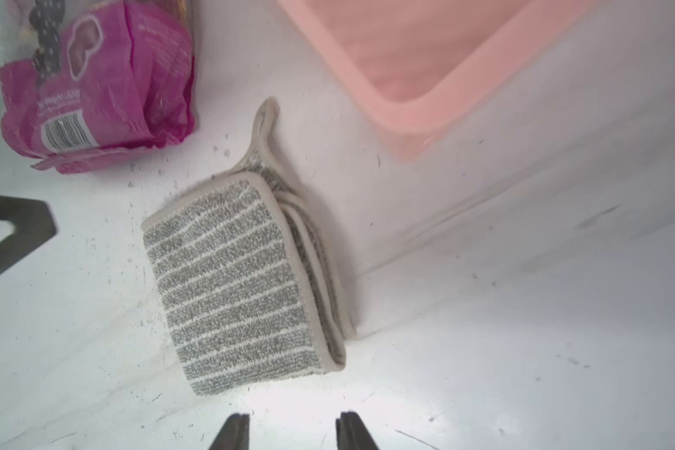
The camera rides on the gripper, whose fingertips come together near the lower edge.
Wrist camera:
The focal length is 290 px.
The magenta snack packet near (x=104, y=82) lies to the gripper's left.
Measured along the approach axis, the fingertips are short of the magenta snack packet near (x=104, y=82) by 133 mm.
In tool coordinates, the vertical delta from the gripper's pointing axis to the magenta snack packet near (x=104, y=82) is 99 mm up.
